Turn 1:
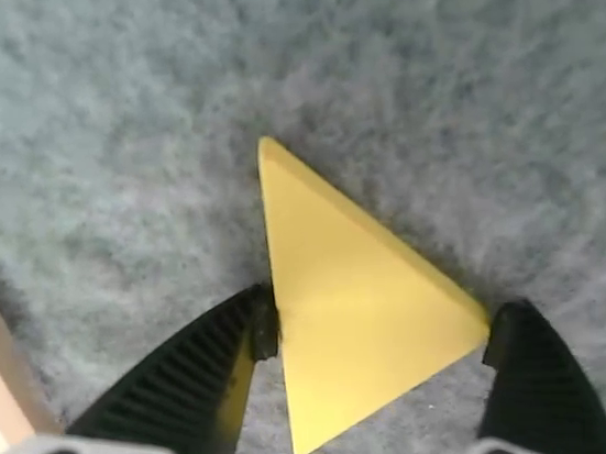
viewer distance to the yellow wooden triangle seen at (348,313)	4.3 inches
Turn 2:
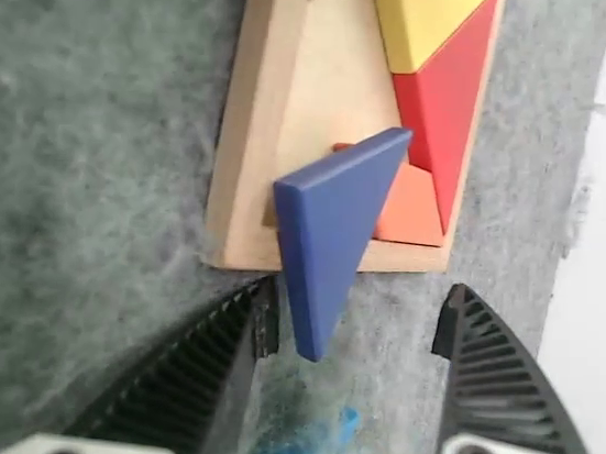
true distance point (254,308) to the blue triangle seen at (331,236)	1.0 inches
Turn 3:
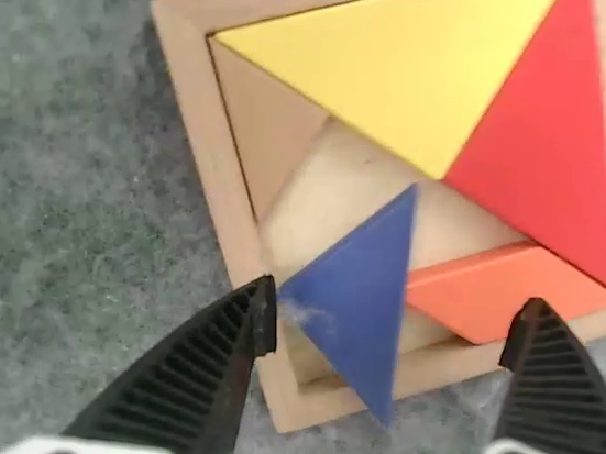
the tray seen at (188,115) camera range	4.8 inches
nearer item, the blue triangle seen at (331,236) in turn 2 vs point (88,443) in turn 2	Point (88,443) in turn 2
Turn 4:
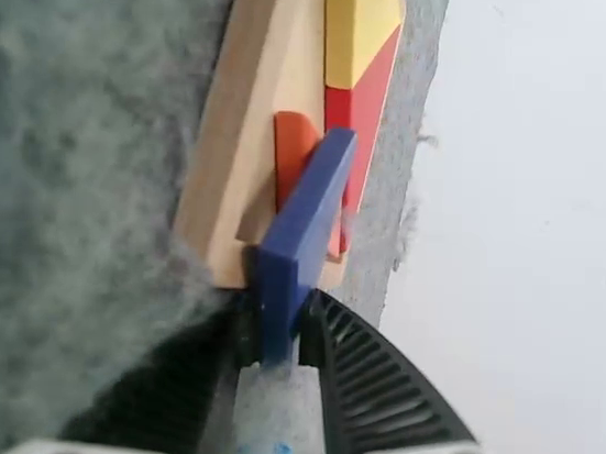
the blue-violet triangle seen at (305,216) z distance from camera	4.3 inches
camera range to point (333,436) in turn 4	3.3 inches
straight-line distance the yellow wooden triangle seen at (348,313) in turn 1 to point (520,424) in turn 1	1.6 inches
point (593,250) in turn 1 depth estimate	4.0 inches
